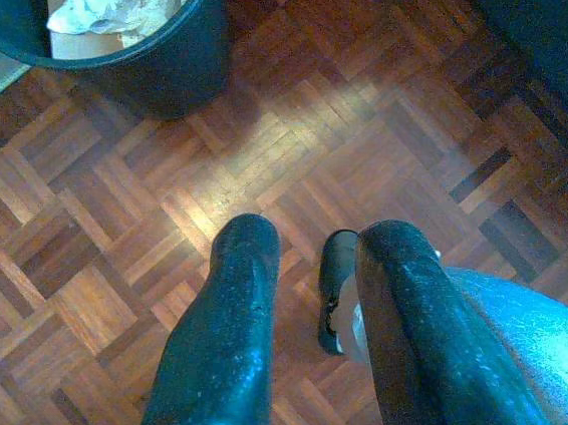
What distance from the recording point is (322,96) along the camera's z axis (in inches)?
25.42

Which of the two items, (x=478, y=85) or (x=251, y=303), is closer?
(x=251, y=303)

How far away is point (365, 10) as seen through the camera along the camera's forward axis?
654 mm

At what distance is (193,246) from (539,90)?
0.61 m

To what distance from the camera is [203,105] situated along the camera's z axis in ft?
2.12

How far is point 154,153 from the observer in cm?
64.6

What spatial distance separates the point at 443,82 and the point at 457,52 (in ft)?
0.18

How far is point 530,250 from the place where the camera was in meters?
0.63

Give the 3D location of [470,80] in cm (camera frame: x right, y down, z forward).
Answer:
(30.0, -21.3, 64.5)

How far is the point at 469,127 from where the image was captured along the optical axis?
641 mm

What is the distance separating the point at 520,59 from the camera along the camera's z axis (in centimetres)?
64.3

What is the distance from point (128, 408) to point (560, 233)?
2.416 ft

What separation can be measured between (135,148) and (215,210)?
16.4 centimetres

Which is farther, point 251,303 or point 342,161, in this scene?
point 342,161

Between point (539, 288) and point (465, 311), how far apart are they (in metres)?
0.68

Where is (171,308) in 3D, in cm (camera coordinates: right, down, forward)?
(-17.9, 15.2, 63.0)

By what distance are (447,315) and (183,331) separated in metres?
0.04

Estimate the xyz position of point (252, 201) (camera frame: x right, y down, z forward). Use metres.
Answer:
(-0.052, -0.016, 0.638)

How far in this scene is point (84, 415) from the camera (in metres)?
0.62

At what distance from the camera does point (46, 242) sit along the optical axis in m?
0.64

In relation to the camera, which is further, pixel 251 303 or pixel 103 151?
pixel 103 151
